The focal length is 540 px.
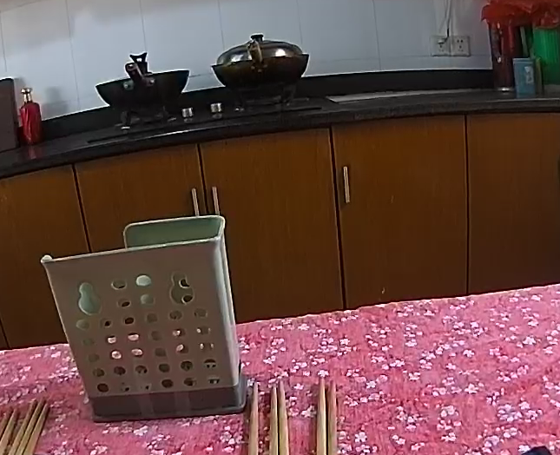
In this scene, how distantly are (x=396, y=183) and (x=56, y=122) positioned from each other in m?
1.35

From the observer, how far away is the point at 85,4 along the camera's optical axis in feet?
6.36

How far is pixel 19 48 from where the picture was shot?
1962mm

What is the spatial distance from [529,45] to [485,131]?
656mm

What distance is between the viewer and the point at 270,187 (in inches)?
62.46

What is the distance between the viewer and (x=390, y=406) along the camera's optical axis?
1.279 feet

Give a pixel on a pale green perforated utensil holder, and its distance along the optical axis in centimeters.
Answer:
[153,329], 38.4 centimeters

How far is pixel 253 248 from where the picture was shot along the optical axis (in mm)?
1632

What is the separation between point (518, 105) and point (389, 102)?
16.43 inches

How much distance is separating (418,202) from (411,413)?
4.288 ft

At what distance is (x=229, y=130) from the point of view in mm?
1537

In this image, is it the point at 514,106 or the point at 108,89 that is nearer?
the point at 514,106

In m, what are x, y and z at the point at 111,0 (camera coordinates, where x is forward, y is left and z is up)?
(1.945, 0.666, 0.926)

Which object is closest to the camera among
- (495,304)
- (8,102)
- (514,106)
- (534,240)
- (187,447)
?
(187,447)

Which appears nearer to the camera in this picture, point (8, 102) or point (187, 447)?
point (187, 447)

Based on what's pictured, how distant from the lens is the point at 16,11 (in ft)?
6.30

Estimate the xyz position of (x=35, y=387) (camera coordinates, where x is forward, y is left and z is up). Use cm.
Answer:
(46.1, 23.7, -14.7)

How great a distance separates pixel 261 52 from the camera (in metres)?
1.67
